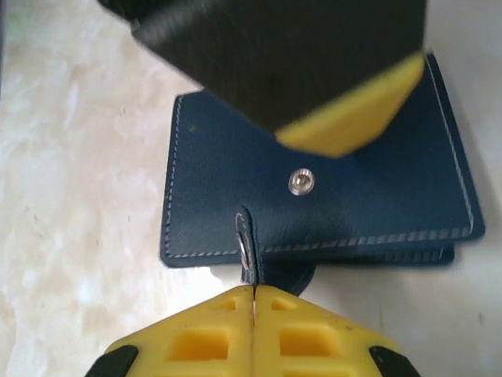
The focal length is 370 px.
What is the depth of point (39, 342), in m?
0.16
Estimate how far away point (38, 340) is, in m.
0.16
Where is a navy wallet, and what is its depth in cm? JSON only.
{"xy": [394, 202], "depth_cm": 11.6}
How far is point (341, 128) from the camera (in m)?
0.09
